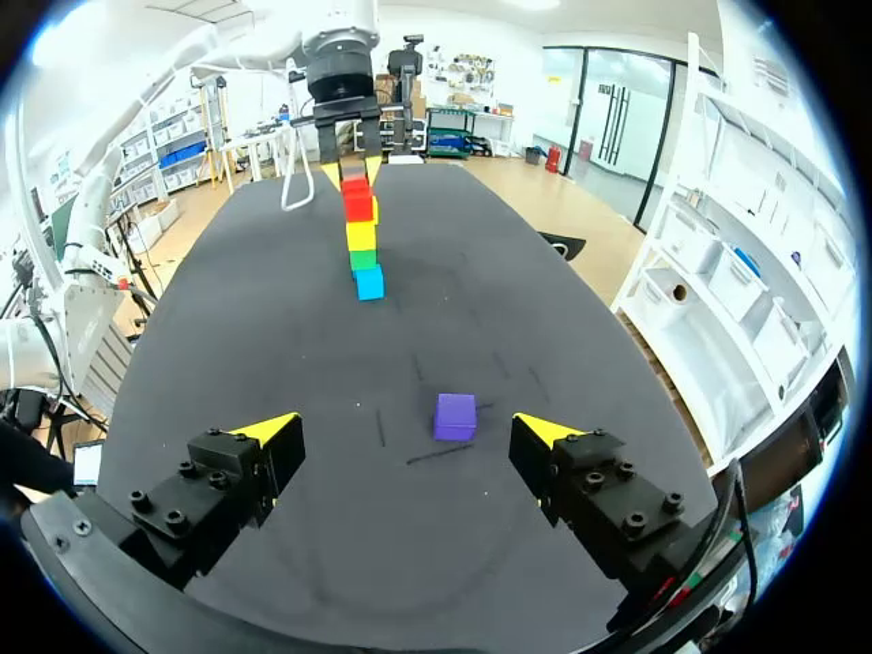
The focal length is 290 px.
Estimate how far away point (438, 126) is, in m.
3.355
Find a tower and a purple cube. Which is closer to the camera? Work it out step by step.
Tower: pixel (364, 240), depth: about 30.8 cm
Purple cube: pixel (455, 417), depth: about 20.8 cm
Compare the depths: 20.8 < 30.8
Closer: purple cube
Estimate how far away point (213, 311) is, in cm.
31.7
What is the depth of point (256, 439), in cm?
7.3
